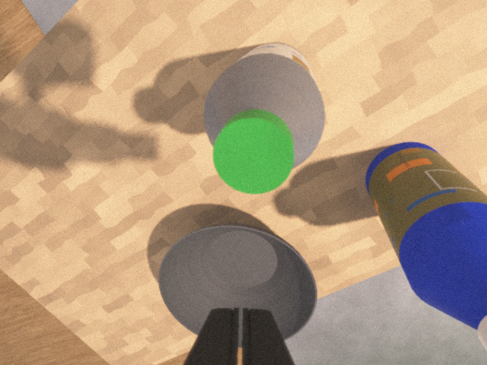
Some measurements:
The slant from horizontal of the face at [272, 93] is 63 deg.
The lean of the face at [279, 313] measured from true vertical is 37 deg.
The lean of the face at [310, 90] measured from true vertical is 28 deg.
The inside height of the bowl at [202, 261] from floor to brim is 0.05 m.
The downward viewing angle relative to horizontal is 63 deg.
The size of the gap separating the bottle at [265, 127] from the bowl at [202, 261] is 0.08 m.
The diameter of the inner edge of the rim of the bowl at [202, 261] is 0.15 m.
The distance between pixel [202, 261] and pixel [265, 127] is 0.27 m.
